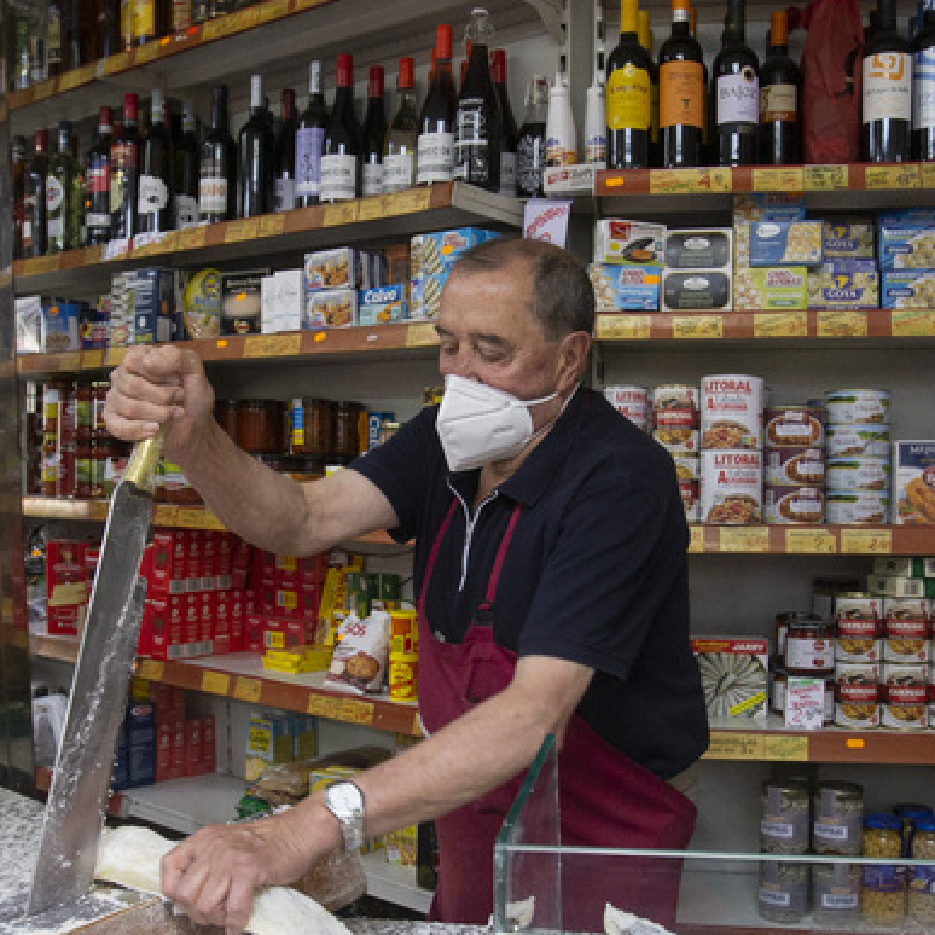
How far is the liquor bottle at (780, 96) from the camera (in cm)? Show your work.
Edge pixels: (781, 8), (780, 165)
Actual size ≈ 35.8 cm
Apparent size = √((781 - 780)² + (165 - 8)²) = 157 px
Focal length ≈ 1170 px
Depth = focal length × actual size / apparent size = 1170 × 35.8 / 157 = 266.8 cm
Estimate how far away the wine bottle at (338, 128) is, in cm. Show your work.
Edge pixels: (345, 53), (336, 202)
Actual size ≈ 38.4 cm
Apparent size = √((345 - 336)² + (202 - 53)²) = 149 px
Depth = focal length × actual size / apparent size = 1170 × 38.4 / 149 = 301.5 cm
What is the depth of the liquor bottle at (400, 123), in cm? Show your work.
Edge pixels: (411, 56), (391, 193)
Actual size ≈ 35.4 cm
Apparent size = √((411 - 391)² + (193 - 56)²) = 138 px
Depth = focal length × actual size / apparent size = 1170 × 35.4 / 138 = 300.1 cm
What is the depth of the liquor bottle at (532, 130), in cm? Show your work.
Edge pixels: (535, 77), (526, 198)
Actual size ≈ 30.4 cm
Apparent size = √((535 - 526)² + (198 - 77)²) = 121 px
Depth = focal length × actual size / apparent size = 1170 × 30.4 / 121 = 294.0 cm
